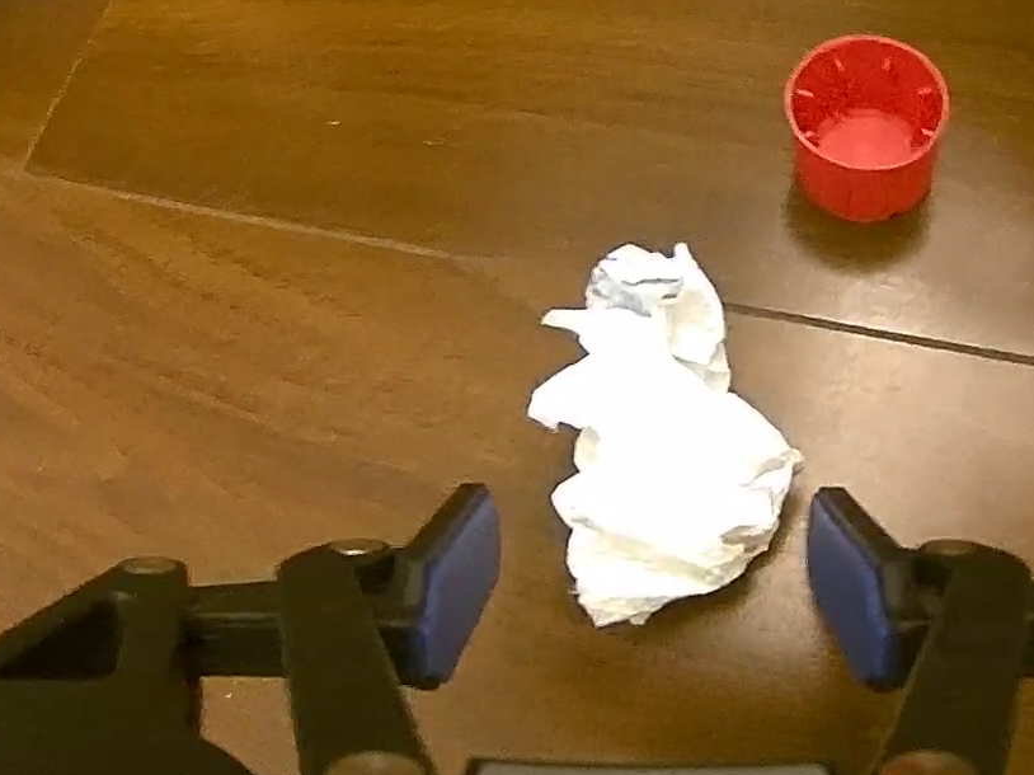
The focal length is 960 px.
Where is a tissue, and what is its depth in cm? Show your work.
Position in the image: (680, 480)
Edge pixels: (578, 309), (719, 587)
Span in the image = sqrt((719 - 578)^2 + (587 - 309)^2) = 312 px
Actual span: about 5.7 cm
Depth = focal length * actual span / span in the image = 960 * 5.7 / 312 = 17.5 cm
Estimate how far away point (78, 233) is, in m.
0.256
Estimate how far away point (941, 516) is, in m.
0.180
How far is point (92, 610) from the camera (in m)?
0.080
